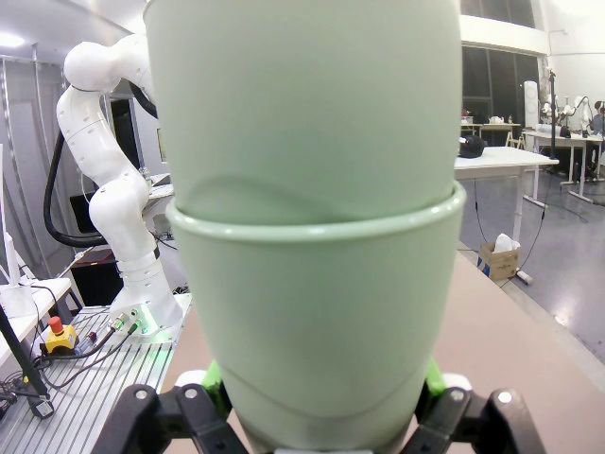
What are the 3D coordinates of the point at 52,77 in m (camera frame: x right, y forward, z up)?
(-3.393, 3.323, 2.170)

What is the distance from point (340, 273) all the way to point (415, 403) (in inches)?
2.46

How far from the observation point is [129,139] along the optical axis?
4.386 metres

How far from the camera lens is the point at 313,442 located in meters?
0.087

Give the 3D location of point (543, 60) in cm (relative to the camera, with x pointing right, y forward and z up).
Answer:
(476.1, 483.6, 350.9)

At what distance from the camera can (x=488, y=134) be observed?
5.359m

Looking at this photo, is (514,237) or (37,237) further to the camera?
(37,237)

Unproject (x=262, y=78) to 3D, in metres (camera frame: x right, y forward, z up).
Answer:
(-0.007, 0.054, 0.027)

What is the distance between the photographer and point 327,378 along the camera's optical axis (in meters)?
0.076

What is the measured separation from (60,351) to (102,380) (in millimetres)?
199

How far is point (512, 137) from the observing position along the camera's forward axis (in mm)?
5330

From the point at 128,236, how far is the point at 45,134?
13.367ft

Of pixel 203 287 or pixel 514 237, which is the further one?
pixel 514 237

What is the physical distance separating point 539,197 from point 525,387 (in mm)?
4632

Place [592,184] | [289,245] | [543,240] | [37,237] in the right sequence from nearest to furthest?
[289,245], [543,240], [37,237], [592,184]

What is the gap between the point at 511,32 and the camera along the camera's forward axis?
15.814ft

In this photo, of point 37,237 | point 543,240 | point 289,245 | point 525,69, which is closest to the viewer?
point 289,245

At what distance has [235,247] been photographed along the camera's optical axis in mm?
65

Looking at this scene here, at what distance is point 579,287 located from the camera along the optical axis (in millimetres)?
1937

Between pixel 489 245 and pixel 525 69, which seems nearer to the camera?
pixel 489 245

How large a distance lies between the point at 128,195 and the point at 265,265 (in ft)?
2.413

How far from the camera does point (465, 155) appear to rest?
1846 mm

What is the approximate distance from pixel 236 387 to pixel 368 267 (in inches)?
2.13
